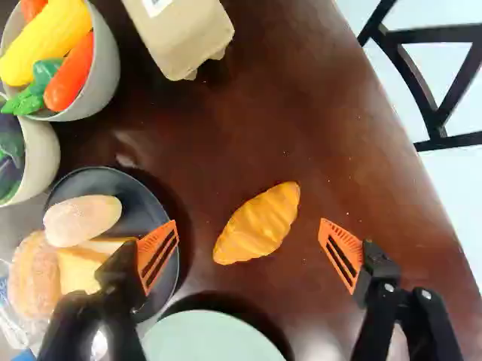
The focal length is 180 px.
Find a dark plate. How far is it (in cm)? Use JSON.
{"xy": [144, 213], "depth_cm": 26.2}
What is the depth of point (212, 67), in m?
0.232
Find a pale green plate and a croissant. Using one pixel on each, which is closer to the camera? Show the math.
Pale green plate: at (198, 335), depth ≈ 26.4 cm
Croissant: at (257, 229), depth ≈ 19.8 cm
Depths: 19.8 < 26.4
Answer: croissant
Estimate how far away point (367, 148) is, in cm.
21.2
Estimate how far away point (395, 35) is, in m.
0.367
